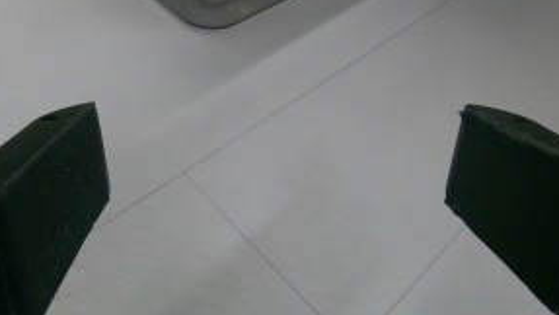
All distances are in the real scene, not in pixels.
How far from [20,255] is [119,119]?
12.8 cm

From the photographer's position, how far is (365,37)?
24.4 centimetres

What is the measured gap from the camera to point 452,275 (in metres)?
0.164

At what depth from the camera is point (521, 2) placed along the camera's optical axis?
0.937ft

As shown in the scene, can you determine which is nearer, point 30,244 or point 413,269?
point 30,244

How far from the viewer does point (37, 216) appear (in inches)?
2.78

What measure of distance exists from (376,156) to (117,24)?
0.500 ft

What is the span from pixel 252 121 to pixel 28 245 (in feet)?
0.443

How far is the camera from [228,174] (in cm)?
17.7

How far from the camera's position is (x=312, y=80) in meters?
0.217

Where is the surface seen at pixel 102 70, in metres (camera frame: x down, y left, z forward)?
(-0.043, 0.087, 0.202)

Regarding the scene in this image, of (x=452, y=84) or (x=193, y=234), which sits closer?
(x=193, y=234)

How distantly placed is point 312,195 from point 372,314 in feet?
0.167

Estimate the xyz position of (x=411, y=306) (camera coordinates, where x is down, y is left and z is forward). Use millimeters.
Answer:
(53, -47, 154)

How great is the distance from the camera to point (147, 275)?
146mm

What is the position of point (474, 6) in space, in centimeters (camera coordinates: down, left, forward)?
(-9.5, -12.2, 27.6)

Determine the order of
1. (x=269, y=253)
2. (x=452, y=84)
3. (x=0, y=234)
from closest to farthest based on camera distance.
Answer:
(x=0, y=234), (x=269, y=253), (x=452, y=84)

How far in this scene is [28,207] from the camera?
6.8cm

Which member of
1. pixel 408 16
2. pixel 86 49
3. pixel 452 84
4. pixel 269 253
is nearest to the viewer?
pixel 269 253

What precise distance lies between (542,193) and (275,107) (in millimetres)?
138

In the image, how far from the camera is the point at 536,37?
0.265 m

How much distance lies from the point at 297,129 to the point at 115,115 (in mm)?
83

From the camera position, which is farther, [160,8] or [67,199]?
[160,8]
